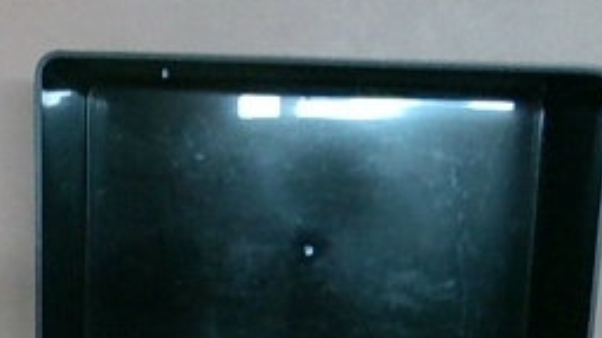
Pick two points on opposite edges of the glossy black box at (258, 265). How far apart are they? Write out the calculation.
Actual size ≈ 32.8 cm
Opposite edges: (39, 258), (594, 277)
Size in the image = sqrt((594 - 39)^2 + (277 - 258)^2) = 555 px
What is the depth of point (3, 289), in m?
0.629
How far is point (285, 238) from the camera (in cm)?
61.1
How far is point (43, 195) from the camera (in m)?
0.527
